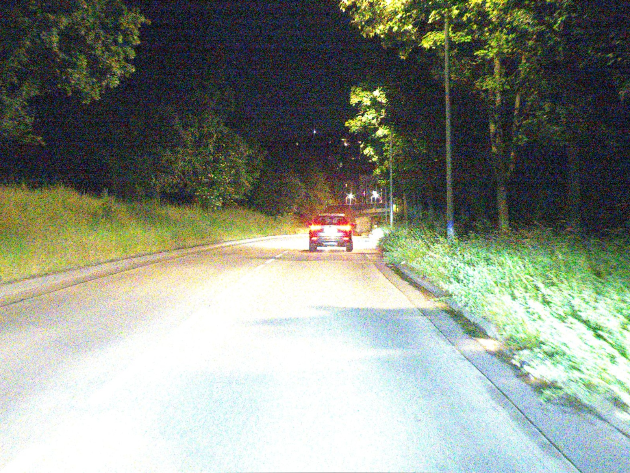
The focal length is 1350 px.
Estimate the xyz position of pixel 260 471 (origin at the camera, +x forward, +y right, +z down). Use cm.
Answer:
(789, -32, 136)

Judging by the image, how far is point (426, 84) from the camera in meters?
45.6

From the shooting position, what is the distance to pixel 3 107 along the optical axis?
1183 inches

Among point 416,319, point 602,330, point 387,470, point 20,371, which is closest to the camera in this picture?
point 387,470

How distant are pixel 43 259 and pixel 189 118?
3332cm

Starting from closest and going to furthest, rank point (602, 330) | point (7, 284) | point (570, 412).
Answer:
1. point (570, 412)
2. point (602, 330)
3. point (7, 284)

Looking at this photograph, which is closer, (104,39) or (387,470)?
(387,470)

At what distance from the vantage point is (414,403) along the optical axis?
10787 mm

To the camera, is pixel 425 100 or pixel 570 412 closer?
pixel 570 412

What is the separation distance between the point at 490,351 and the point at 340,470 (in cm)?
711

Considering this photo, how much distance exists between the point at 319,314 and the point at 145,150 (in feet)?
131

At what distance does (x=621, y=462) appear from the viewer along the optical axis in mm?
8219

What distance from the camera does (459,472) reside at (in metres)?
8.00

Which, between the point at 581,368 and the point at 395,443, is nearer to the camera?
the point at 395,443

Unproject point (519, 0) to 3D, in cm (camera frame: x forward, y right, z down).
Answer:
(2573, 391, -447)

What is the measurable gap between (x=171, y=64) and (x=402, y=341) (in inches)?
1763

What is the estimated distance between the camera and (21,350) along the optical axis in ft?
47.1

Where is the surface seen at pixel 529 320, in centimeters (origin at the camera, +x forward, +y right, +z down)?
(1433, 229, 88)

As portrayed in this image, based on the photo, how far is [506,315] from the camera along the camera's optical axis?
55.6 ft

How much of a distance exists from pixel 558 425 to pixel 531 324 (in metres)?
5.74

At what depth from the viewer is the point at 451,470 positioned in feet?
26.3

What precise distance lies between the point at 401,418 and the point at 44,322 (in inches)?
348

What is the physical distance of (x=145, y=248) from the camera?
4012 centimetres
